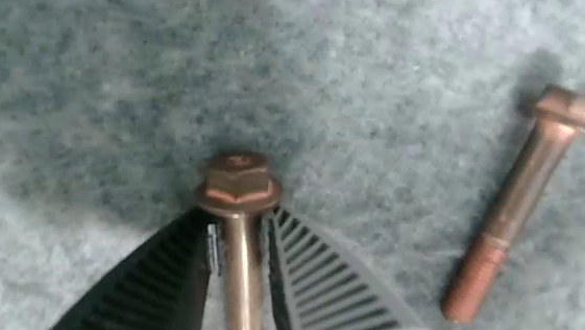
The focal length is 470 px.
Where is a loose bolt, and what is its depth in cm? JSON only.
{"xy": [512, 207], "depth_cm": 14.1}
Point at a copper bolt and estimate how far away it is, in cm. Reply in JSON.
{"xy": [243, 284], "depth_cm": 11.7}
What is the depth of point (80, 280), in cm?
12.0
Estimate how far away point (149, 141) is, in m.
0.117
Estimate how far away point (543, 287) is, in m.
0.163
